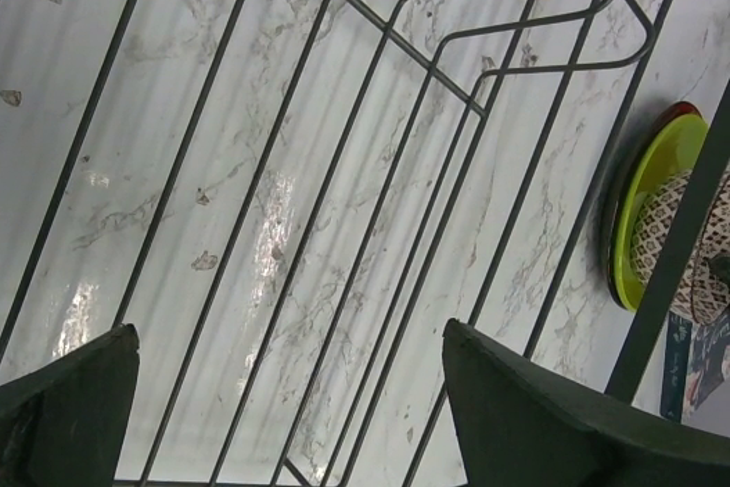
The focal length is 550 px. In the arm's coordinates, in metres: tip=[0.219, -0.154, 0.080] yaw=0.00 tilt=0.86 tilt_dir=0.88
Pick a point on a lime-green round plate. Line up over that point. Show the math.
Lime-green round plate: pixel (672, 153)
Where the gripper would land: (175, 280)
Error right in the image ≈ 0.388 m
Error up in the image ≈ 0.038 m
Image right, in the arm's axes = (cos(yaw), sin(yaw)) = (cos(0.00), sin(0.00)) = (1.000, 0.000)
Image up, in the arm's axes = (-sin(yaw), cos(yaw)) = (0.000, 1.000)
Move = error right * image right + error up * image up = 0.388 * (1.000, 0.000) + 0.038 * (0.000, 1.000) = (0.388, 0.038) m
Goal = tip + move = (0.219, -0.154) + (0.388, 0.038) = (0.607, -0.116) m
Length of the move = sqrt(0.388^2 + 0.038^2) = 0.390 m
Lined up already (within 0.02 m)? 0.390 >= 0.02, so no
